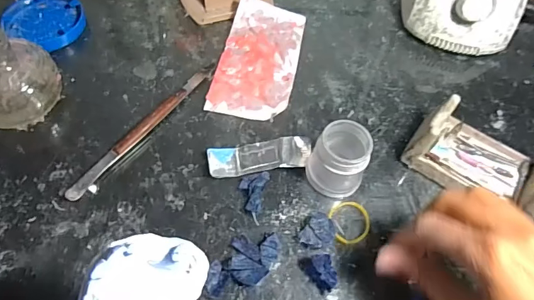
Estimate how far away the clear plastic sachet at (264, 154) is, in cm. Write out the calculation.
Opposite edges: (207, 164), (311, 149)
Actual size across the view: about 8.7 cm
Apparent size = sqrt((311 - 207)^2 + (164 - 149)^2) = 105 px
Focal length: about 410 px
Depth = focal length * actual size / apparent size = 410 * 8.7 / 105 = 34.0 cm
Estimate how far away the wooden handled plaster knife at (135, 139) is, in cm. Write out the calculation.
Opposite edges: (66, 200), (209, 67)
Actual size across the view: about 16.9 cm
Apparent size = sqrt((209 - 66)^2 + (200 - 67)^2) = 195 px
Depth = focal length * actual size / apparent size = 410 * 16.9 / 195 = 35.5 cm
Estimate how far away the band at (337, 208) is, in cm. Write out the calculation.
Opposite edges: (349, 201), (349, 245)
Actual size across the view: about 3.3 cm
Apparent size = 245 - 201 = 44 px
Depth = focal length * actual size / apparent size = 410 * 3.3 / 44 = 30.8 cm
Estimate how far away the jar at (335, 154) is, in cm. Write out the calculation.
Opposite edges: (355, 121), (324, 195)
Actual size across the view: about 6.2 cm
Apparent size = sqrt((355 - 324)^2 + (195 - 121)^2) = 80 px
Depth = focal length * actual size / apparent size = 410 * 6.2 / 80 = 31.8 cm
